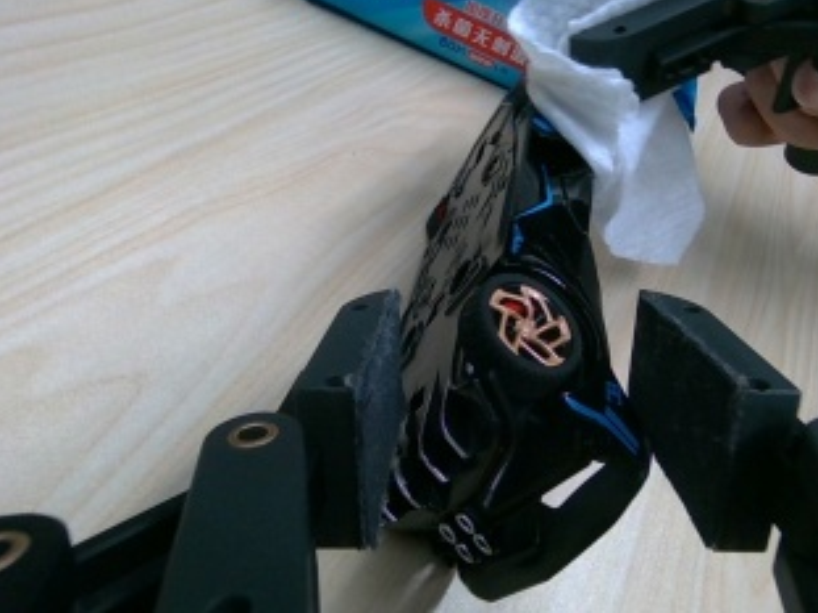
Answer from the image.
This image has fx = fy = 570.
Comparing the wipe seen at column 629, row 132 and the wheel seen at column 519, row 330, the more distant object is the wipe.
